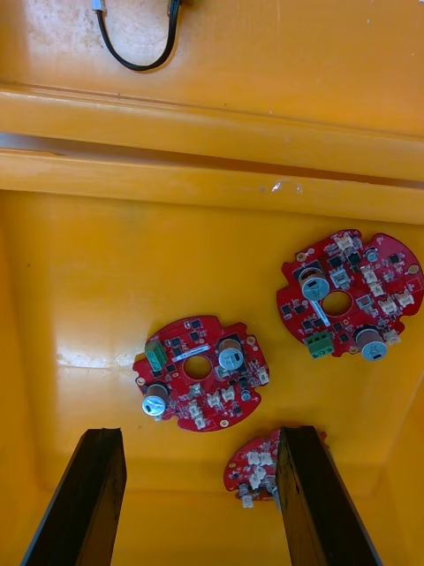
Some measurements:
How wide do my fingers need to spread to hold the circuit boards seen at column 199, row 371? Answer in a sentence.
A gripper closing on the circuit boards seen at column 199, row 371 needs an opening of about 9.2 cm.
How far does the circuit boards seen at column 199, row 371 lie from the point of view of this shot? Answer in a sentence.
In this image, the depth of the circuit boards seen at column 199, row 371 is roughly 25.2 cm.
